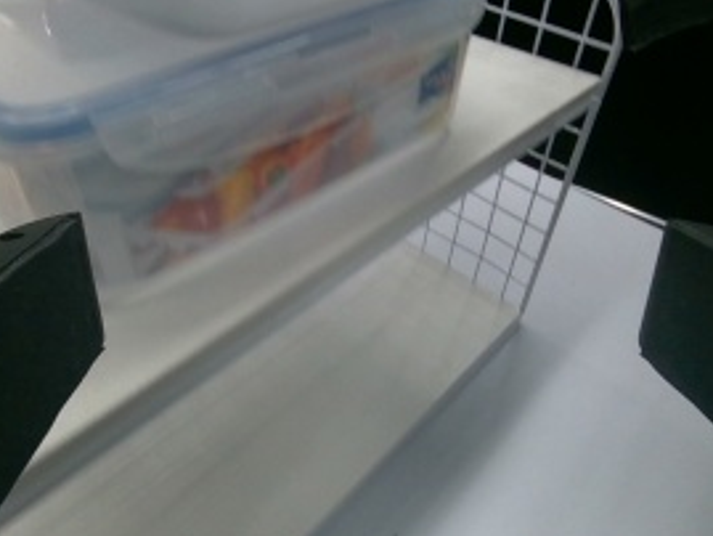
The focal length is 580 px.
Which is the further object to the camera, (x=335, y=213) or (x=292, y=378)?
(x=292, y=378)

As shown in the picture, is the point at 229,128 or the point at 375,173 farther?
the point at 375,173

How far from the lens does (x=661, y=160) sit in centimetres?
62.4

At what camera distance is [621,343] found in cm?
44.2

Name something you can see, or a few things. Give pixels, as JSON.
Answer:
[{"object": "clear box", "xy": [208, 134]}]

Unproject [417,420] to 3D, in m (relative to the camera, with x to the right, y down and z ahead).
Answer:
(0.038, 0.095, 0.366)

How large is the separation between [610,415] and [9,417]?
399mm

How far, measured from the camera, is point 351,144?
21.1 centimetres

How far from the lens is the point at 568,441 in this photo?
380mm

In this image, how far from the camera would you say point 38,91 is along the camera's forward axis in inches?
5.23

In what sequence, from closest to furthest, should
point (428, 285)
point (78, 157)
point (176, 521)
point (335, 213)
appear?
point (78, 157) → point (335, 213) → point (176, 521) → point (428, 285)

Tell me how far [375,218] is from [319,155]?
0.102 ft

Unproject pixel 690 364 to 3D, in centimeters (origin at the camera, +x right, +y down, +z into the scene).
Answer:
(4.9, 1.4, 8.7)

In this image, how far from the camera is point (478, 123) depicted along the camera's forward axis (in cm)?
26.8

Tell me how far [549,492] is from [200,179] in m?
0.296

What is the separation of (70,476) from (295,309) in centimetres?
8.0

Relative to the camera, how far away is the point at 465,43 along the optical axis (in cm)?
23.3

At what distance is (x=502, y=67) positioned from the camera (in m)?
0.314
